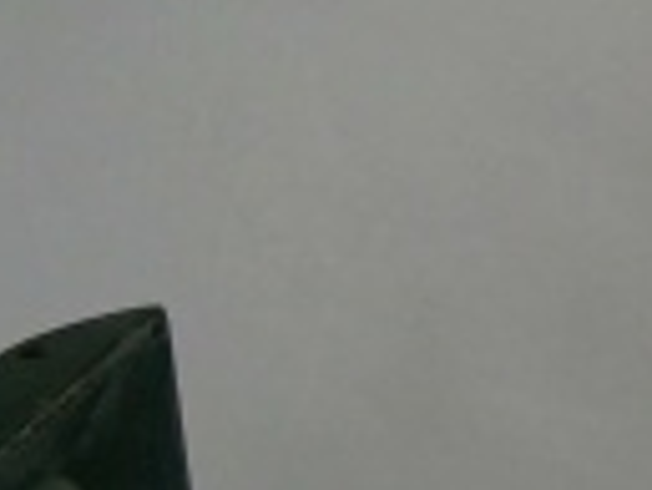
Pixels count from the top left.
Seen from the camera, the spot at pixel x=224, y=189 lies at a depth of 8.7 inches.
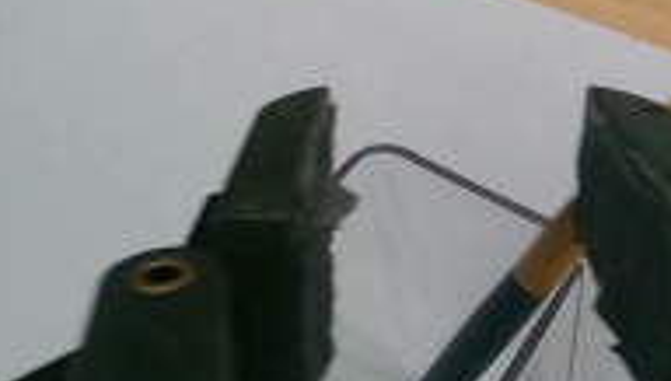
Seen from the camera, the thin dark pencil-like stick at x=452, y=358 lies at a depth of 5.4 inches.
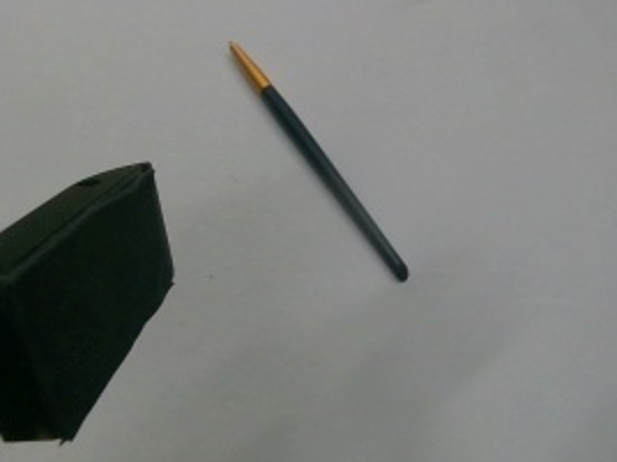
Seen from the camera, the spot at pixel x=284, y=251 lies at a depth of 7.4 inches.
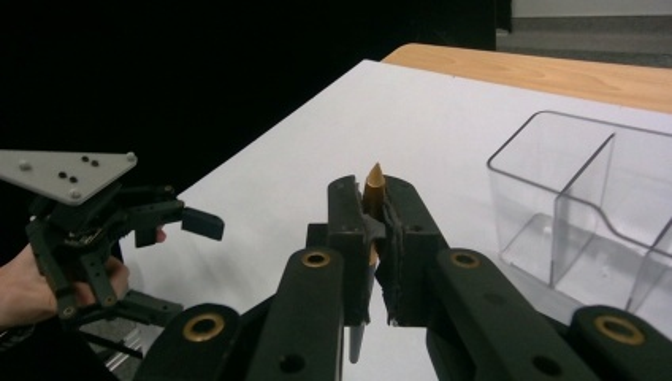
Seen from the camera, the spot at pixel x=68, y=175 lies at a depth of 9.2 inches.
